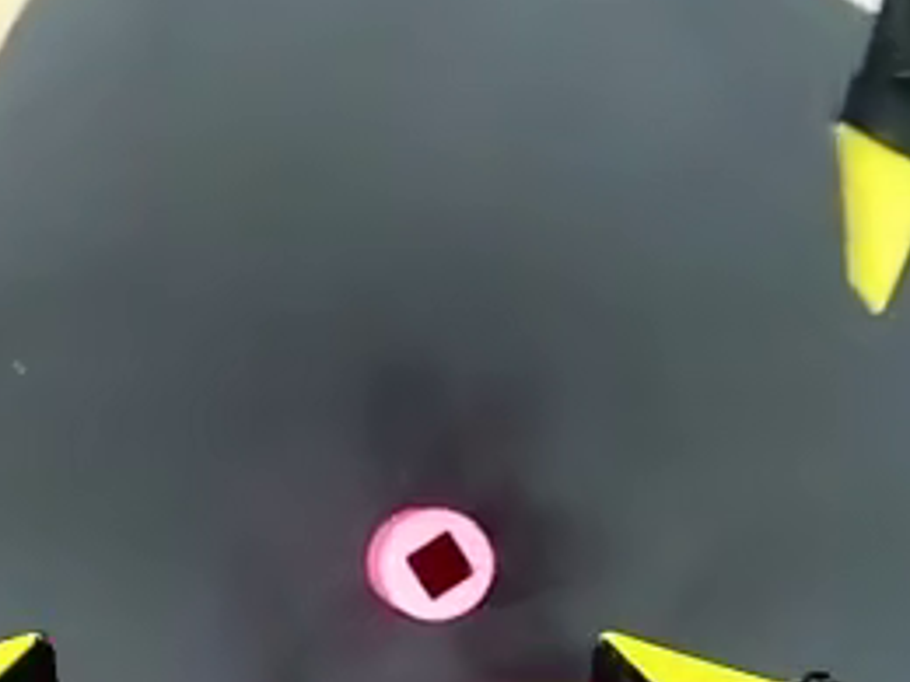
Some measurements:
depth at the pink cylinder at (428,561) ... 8.9 in
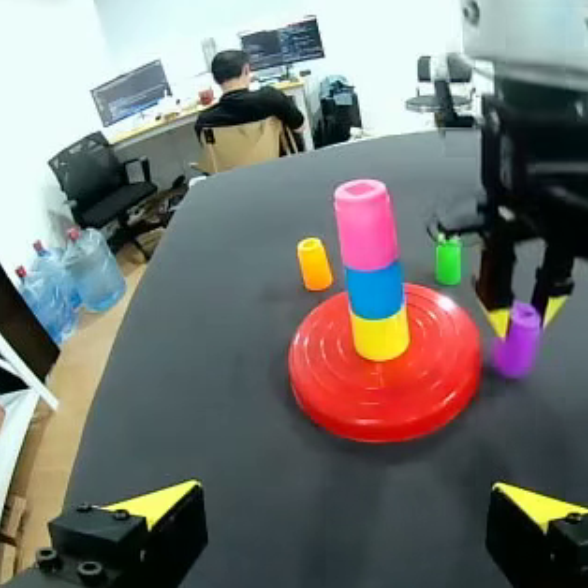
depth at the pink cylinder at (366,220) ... 9.6 in
